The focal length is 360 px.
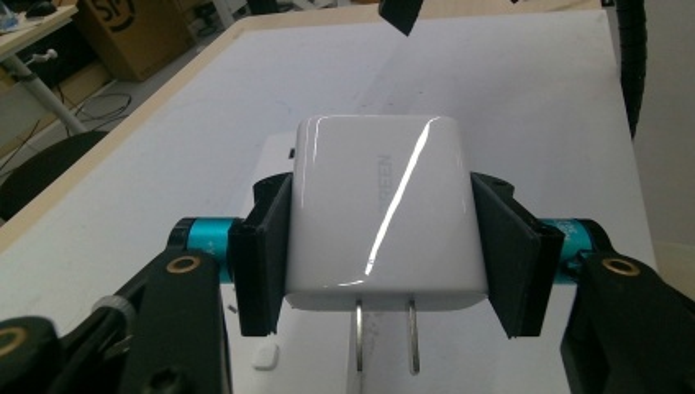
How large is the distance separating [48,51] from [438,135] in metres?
2.169

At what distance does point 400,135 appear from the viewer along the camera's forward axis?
0.377ft

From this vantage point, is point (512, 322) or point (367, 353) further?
point (367, 353)

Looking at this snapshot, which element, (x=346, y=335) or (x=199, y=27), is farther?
(x=199, y=27)

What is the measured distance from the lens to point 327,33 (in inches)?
21.47

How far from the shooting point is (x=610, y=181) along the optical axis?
0.241 meters

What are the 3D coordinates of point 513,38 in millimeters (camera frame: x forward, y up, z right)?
(415, 185, 198)

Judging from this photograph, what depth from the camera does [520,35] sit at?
415 mm

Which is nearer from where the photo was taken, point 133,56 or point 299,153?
point 299,153

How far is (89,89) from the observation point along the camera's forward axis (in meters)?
2.692

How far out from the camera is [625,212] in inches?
8.75

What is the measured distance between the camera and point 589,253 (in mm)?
73

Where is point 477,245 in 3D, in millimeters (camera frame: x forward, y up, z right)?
(94, -13, 35)

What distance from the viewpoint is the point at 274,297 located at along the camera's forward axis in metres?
0.084

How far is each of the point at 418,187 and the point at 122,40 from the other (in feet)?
10.368

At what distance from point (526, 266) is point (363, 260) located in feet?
0.124

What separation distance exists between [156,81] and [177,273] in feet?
10.108

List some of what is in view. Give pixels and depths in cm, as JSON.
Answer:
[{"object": "white charger block", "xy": [382, 215], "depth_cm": 9.7}]
